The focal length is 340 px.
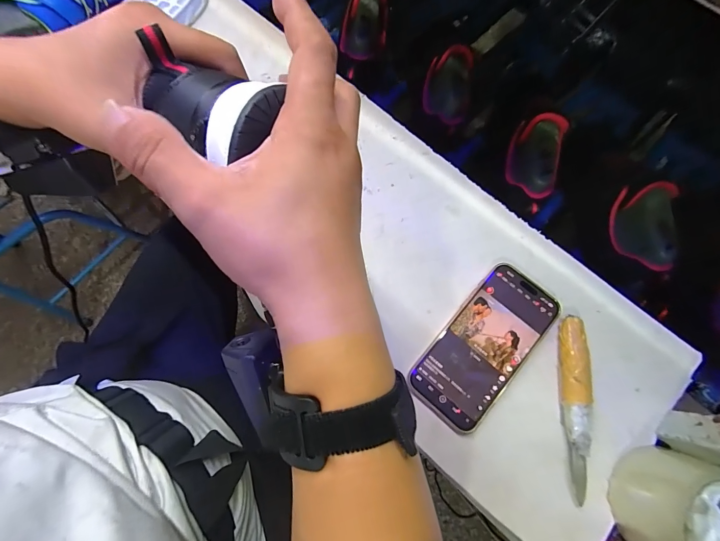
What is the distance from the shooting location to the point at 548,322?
13.60 inches

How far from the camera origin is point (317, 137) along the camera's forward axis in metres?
0.154

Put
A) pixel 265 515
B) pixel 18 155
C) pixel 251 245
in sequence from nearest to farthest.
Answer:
1. pixel 251 245
2. pixel 18 155
3. pixel 265 515

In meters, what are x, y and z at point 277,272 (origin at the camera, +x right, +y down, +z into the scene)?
(-0.035, 0.001, 0.147)

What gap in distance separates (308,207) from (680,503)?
377 mm

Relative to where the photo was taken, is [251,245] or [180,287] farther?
[180,287]

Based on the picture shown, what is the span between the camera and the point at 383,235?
385 millimetres

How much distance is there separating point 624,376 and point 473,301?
0.168 m

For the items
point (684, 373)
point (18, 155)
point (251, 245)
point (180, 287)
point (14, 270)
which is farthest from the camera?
point (14, 270)

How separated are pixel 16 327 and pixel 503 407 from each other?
5.049 feet

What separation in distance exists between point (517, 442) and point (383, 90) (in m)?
0.484

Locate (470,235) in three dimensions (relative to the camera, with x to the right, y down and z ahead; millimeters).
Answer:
(126, -40, 388)

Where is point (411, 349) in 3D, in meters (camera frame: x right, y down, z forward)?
(0.052, 0.081, 0.347)

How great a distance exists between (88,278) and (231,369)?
1.260m

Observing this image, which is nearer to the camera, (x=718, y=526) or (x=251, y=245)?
(x=251, y=245)

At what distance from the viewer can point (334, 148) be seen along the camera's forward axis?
15.8 cm

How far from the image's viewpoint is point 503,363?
0.336 m

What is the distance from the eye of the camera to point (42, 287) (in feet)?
3.983

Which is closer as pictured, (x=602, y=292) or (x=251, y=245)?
(x=251, y=245)

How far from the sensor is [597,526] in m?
0.304

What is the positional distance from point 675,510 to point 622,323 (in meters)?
0.161

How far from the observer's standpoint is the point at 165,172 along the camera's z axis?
0.455ft

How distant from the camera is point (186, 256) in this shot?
1.918 ft
